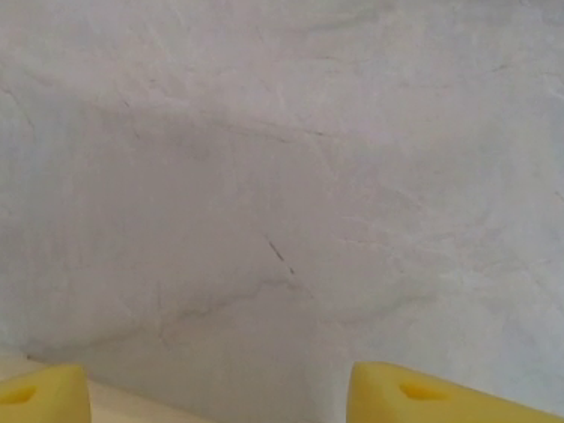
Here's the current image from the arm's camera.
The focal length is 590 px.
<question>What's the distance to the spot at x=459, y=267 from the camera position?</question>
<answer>Around 0.263m</answer>
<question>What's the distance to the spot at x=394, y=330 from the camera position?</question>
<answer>Around 0.265m</answer>
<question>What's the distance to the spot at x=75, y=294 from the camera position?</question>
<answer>Around 0.291m</answer>
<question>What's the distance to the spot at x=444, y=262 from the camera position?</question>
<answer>Around 0.264m</answer>
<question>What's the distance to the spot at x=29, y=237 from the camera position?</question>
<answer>Around 0.298m</answer>
